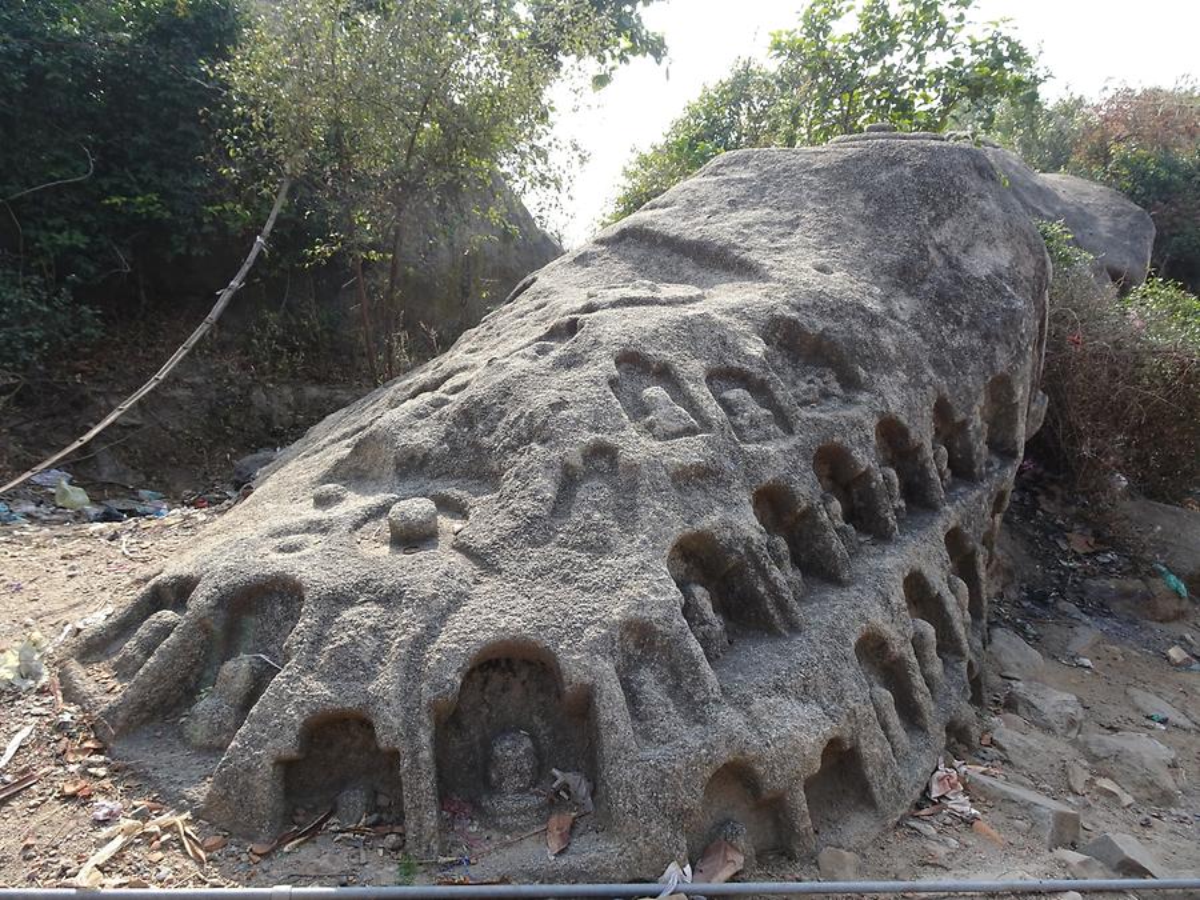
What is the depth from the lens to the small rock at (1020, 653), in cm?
435.2
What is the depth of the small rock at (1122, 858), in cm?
281.6
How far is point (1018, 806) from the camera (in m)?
2.977
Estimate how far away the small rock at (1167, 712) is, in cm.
422.7
